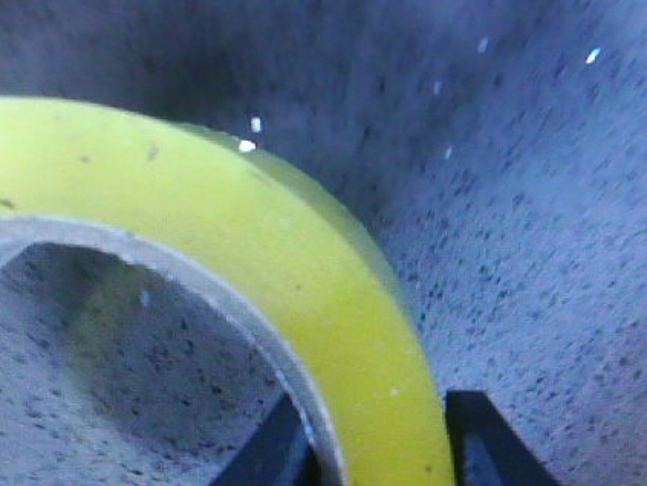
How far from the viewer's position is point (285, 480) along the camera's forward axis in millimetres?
85

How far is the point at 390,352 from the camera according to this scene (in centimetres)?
9.1

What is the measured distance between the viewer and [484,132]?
22.1cm

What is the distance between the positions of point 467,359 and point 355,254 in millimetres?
140

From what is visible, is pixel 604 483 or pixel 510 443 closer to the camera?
pixel 510 443

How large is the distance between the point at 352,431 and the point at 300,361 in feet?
0.036

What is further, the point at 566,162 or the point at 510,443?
the point at 566,162

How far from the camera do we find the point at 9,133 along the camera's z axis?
0.289ft

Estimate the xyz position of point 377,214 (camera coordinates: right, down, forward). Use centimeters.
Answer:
(1.6, -0.8, 21.8)

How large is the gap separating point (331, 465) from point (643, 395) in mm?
164

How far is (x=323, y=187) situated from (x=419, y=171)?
30 millimetres

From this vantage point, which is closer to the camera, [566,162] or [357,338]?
[357,338]

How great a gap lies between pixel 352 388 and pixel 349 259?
0.016 m

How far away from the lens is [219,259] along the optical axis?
8.9 centimetres

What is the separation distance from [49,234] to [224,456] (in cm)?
13.2

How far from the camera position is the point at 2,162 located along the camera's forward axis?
0.290 feet

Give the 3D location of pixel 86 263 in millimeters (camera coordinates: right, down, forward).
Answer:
(-62, 6, 204)

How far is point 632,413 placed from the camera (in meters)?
0.222

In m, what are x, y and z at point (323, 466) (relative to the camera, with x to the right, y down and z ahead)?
(0.000, 0.028, 0.093)

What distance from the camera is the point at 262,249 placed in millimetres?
89

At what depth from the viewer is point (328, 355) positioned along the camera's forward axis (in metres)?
0.091
